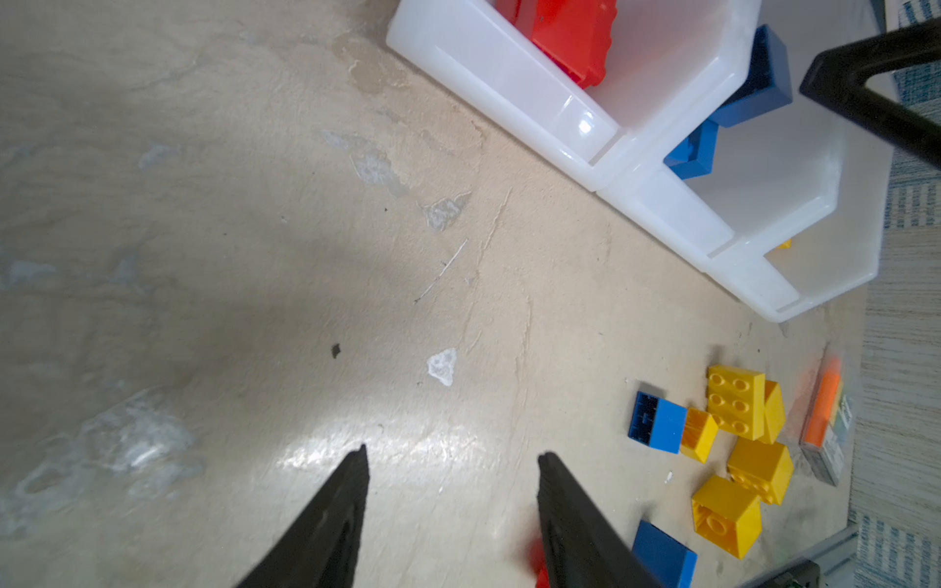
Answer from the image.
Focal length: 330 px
Q1. Which of the image's two halves, right or left, should you print if you want the blue brick at column 762, row 94 out of the print?
A1. left

Q2. After applying np.flipud to the image, which would appear higher, the small blue lego at column 658, row 423 or the blue brick at column 762, row 94?
A2. the small blue lego

